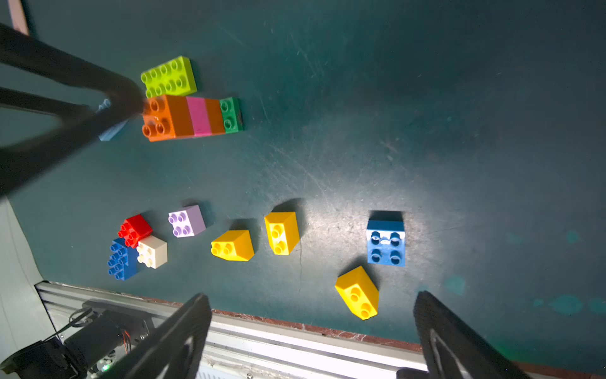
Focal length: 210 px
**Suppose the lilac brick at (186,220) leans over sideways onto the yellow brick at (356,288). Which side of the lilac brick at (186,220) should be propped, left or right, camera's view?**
Right.

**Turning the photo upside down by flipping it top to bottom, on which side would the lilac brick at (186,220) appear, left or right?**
Left.

